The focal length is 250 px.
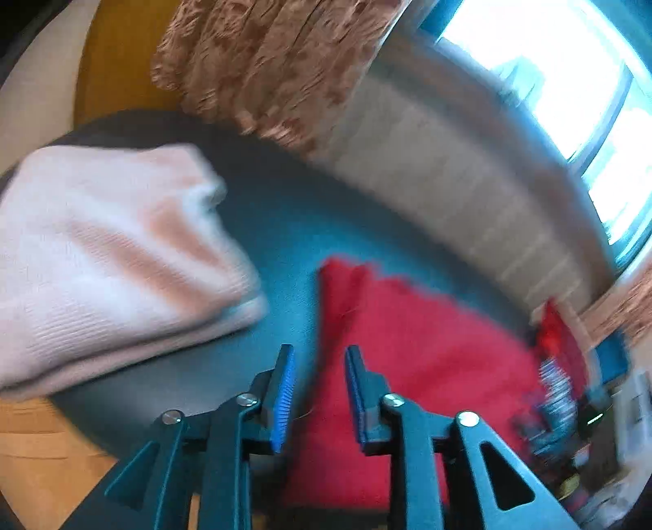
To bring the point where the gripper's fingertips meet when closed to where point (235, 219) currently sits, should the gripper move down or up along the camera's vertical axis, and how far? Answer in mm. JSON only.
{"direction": "up", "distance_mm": 113}

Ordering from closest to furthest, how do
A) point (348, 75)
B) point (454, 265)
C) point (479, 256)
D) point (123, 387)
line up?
1. point (123, 387)
2. point (348, 75)
3. point (454, 265)
4. point (479, 256)

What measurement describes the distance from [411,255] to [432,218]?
0.342 m

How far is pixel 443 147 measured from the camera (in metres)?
0.552

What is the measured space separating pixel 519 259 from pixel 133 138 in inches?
44.33

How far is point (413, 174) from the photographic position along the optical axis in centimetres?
62.8

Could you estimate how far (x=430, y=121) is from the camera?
1.689 feet

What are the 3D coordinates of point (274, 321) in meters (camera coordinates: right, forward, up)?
(-0.044, 0.229, -0.036)

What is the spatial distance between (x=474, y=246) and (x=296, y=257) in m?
0.685

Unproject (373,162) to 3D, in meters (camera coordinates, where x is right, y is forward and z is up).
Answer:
(0.142, 0.632, 0.333)

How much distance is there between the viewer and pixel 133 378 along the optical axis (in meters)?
0.139

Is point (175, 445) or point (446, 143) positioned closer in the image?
point (175, 445)

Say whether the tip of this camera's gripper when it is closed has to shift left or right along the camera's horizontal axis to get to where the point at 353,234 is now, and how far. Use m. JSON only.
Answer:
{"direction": "right", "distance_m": 0.049}

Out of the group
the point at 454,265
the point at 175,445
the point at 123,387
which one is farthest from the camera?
the point at 454,265

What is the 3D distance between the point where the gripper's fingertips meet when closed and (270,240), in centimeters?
19.3

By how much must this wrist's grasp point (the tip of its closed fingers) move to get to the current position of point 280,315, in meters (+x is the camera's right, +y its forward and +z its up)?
(-0.039, 0.106, 0.004)

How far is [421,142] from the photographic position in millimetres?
560

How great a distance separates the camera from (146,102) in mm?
375

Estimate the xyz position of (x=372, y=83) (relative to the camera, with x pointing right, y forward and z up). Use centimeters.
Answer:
(12.6, 48.1, 50.2)

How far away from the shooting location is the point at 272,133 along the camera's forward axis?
18.21 inches

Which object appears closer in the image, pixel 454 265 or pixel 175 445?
pixel 175 445

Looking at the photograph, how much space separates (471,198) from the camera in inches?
24.48

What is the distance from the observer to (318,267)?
302mm

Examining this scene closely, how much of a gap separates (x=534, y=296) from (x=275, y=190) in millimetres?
1050

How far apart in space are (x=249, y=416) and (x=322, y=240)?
288mm

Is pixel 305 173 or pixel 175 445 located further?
pixel 305 173

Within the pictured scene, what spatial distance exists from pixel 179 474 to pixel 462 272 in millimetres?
599
